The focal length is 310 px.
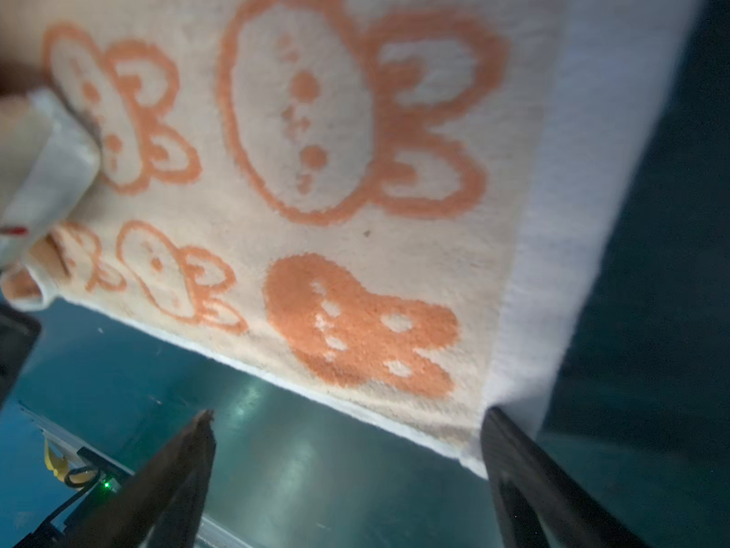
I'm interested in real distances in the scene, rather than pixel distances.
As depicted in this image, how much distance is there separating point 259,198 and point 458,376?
7.3 cm

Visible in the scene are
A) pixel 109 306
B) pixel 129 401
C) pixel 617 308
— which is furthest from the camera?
pixel 129 401

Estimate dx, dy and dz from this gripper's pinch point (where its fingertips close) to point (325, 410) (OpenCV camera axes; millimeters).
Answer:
(-8, 9, 37)

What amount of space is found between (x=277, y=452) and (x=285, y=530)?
0.118 meters

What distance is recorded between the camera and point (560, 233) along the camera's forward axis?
0.063m

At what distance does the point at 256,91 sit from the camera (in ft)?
0.220

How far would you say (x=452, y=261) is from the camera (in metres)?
0.074

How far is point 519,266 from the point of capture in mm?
70

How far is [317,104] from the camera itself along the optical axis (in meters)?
0.065

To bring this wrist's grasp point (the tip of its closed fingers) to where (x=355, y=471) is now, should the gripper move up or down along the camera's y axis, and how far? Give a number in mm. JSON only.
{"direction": "down", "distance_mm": 43}

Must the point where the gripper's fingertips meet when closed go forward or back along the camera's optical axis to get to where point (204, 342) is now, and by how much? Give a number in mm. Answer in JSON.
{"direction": "forward", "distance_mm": 37}

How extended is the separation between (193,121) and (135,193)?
0.041 metres

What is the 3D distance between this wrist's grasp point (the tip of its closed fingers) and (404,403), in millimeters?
24

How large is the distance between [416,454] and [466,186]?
4.00 inches

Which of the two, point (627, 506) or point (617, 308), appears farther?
point (627, 506)

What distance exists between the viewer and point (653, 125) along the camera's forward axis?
0.051 meters

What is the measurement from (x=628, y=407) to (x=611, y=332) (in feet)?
0.074

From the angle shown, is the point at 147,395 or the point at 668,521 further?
the point at 147,395

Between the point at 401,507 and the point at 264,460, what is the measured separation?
88 millimetres

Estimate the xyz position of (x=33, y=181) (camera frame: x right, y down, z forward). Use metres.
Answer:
(-0.106, -0.027, 0.088)

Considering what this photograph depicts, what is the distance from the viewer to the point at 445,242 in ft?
0.237

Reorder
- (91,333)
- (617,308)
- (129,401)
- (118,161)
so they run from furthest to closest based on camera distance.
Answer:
(129,401), (91,333), (118,161), (617,308)

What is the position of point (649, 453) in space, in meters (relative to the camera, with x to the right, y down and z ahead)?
(0.071, 0.042, 0.086)

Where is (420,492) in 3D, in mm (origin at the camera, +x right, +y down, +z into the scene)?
(23, 87, 139)

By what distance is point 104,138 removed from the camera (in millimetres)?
88

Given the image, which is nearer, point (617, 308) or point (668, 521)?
point (617, 308)

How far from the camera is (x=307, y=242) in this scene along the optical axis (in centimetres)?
8.6
